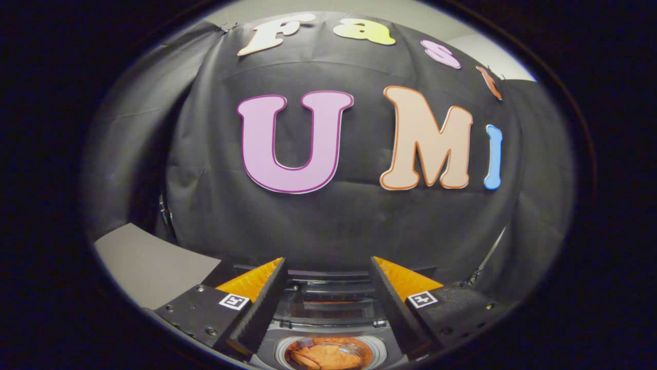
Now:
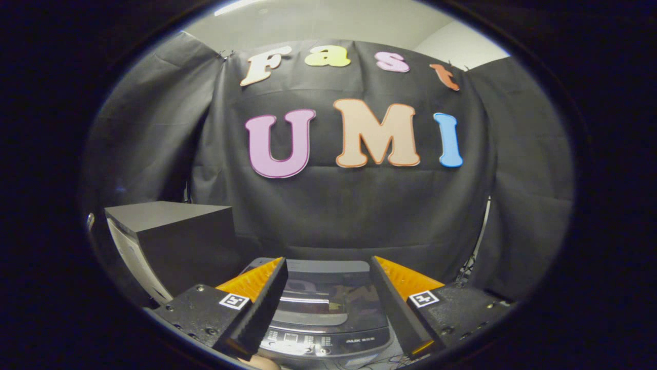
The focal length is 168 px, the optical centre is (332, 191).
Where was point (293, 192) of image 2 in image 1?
[307, 213]
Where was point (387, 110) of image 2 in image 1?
[447, 113]
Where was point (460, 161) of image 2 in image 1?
[498, 183]
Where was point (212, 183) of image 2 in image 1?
[192, 190]
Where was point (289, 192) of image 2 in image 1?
[300, 213]
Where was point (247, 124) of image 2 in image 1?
[241, 107]
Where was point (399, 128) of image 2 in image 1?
[457, 139]
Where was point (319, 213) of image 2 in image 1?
[341, 242]
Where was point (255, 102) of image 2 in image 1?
[256, 76]
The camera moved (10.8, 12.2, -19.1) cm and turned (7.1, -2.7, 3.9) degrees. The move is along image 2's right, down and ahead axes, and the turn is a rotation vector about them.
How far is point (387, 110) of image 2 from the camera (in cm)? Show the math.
Same point in image 1: (447, 113)
Lens distortion: too large to triangulate
Estimated depth ≈ 54.4 cm
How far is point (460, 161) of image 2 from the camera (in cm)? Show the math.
Same point in image 1: (498, 183)
Lens distortion: too large to triangulate
Estimated depth ≈ 58.1 cm
